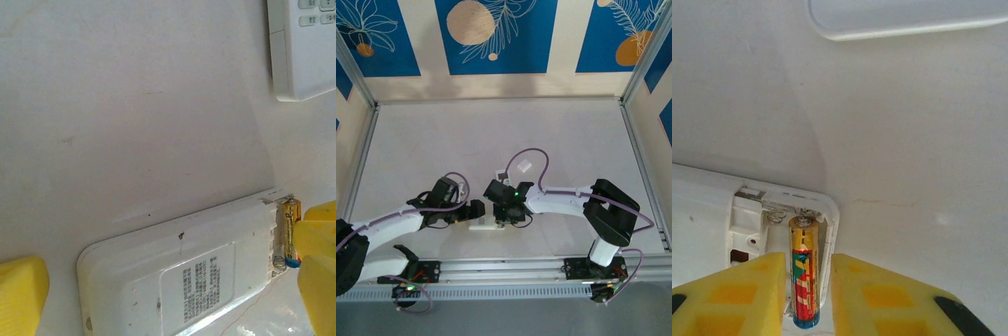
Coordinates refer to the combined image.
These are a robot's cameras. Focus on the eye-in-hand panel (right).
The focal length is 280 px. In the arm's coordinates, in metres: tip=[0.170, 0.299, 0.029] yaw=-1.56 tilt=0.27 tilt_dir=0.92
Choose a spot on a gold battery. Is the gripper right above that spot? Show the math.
Gold battery: pixel (805, 276)
Where the gripper would land: (808, 266)
Error right in the image ≈ -0.001 m
Error up in the image ≈ -0.004 m
Image right, in the arm's axes = (cos(yaw), sin(yaw)) = (cos(-1.56), sin(-1.56)) = (0.011, -1.000)
Image up, in the arm's axes = (-sin(yaw), cos(yaw)) = (1.000, 0.011)
Move = error right × image right + error up × image up = -0.001 × (0.011, -1.000) + (-0.004) × (1.000, 0.011) = (-0.004, 0.001) m
Goal = tip + move = (0.170, 0.299) + (-0.004, 0.001) = (0.166, 0.300) m
Length of the move = √((-0.004)² + 0.001²) = 0.004 m
Lined up (within 0.02 m)? 0.004 < 0.02, so yes
